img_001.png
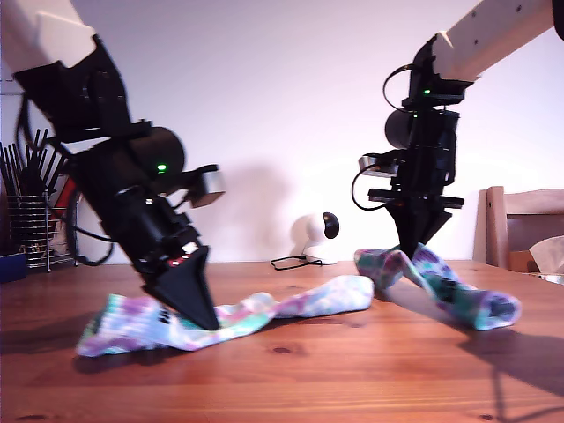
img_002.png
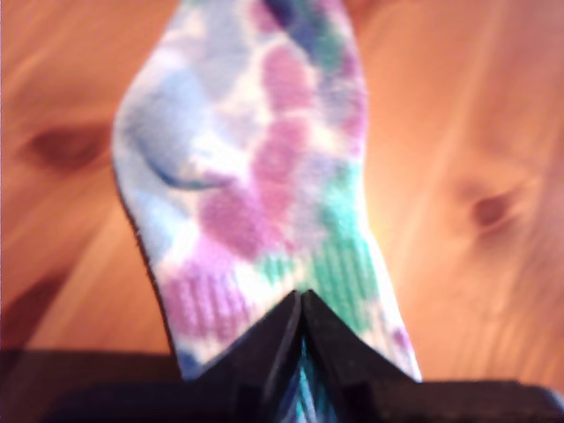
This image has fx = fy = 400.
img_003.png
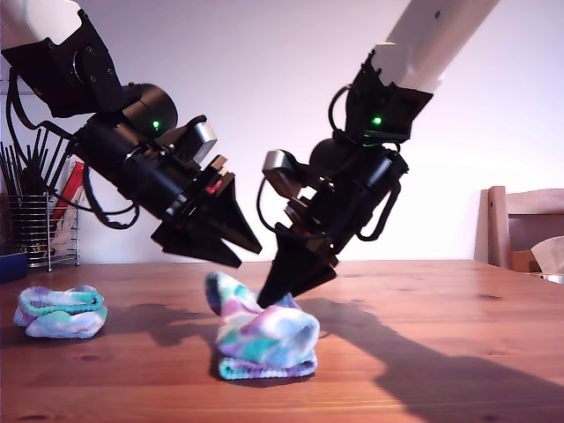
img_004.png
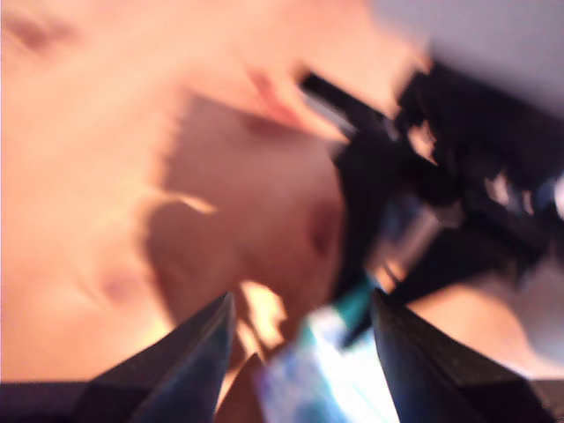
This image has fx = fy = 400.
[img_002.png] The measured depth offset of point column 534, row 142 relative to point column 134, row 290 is 33 millimetres.
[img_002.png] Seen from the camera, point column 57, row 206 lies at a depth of 121 millimetres.
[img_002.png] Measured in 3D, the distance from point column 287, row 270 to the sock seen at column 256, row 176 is 32 millimetres.
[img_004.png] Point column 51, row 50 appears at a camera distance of 211 millimetres.
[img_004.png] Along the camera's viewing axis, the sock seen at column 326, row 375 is 151 millimetres out.
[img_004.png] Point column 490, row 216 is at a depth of 133 millimetres.
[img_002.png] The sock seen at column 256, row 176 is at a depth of 130 millimetres.
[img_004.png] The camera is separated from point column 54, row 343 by 159 millimetres.
